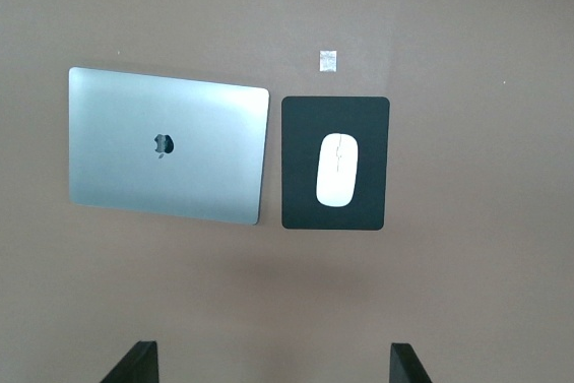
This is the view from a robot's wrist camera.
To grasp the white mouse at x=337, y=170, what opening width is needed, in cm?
about 5.9cm
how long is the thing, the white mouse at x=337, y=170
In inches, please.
about 4.6in
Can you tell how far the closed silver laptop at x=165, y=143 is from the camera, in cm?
about 60.3cm
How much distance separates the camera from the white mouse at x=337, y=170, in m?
about 0.615m
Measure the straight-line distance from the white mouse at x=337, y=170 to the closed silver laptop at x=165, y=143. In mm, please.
about 269mm
